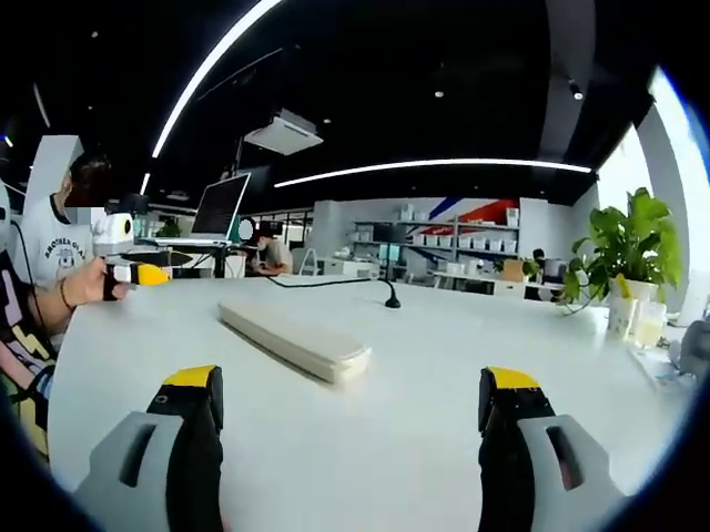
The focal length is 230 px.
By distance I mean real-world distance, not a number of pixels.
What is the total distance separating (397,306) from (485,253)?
4915 mm

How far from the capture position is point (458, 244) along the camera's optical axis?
4.89 m

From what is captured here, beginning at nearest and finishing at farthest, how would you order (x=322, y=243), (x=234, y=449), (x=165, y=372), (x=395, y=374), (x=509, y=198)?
(x=234, y=449) < (x=165, y=372) < (x=395, y=374) < (x=509, y=198) < (x=322, y=243)

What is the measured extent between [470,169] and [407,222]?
6.800 ft

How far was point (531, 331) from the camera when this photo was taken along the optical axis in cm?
34.7

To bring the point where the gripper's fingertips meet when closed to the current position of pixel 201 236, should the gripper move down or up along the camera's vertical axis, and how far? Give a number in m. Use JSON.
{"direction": "up", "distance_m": 0.164}

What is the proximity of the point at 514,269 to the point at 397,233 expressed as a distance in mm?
2358

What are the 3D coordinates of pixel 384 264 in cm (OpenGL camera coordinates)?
(62.9, 1.9, -451.0)

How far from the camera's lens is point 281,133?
2997mm

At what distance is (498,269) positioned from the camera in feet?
9.34

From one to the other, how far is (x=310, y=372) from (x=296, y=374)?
0.01 meters

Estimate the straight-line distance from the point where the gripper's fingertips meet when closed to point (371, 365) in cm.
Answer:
11.7

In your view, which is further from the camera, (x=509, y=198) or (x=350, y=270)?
(x=509, y=198)

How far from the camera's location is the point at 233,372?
0.17 m

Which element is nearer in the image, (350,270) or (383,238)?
(350,270)

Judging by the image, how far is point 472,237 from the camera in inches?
186.25

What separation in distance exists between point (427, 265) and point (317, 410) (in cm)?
529.1

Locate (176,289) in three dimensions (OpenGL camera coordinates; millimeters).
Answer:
(-412, -58, -437)

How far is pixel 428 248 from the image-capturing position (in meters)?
5.27

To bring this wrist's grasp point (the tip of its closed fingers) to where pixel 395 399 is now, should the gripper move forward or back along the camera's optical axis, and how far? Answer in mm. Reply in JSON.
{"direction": "forward", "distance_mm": 39}

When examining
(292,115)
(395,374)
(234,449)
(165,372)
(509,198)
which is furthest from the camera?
(509,198)

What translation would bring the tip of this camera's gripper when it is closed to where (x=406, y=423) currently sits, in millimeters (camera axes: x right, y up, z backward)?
(27, -57, -6)

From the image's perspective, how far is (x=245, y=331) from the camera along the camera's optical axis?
25.3cm

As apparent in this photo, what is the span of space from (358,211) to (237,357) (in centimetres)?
610.9

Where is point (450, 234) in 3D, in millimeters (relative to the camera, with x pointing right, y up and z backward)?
(2291, 716, -5043)

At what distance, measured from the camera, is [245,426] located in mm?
112

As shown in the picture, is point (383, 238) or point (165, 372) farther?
point (383, 238)
